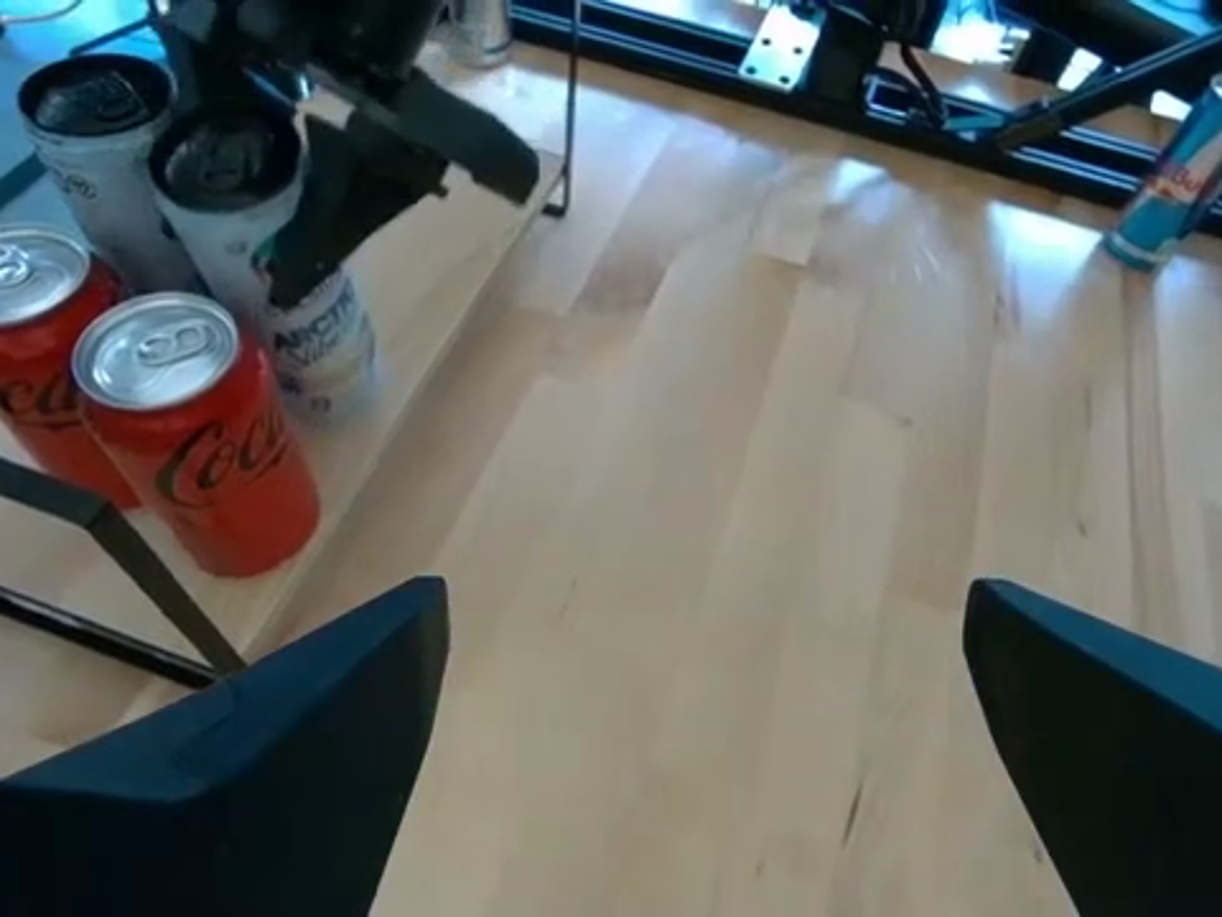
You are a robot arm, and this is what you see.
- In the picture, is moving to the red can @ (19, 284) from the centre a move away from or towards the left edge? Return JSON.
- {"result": "towards"}
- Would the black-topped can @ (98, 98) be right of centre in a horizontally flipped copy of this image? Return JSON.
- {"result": "yes"}
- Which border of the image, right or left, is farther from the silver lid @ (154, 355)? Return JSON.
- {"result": "right"}
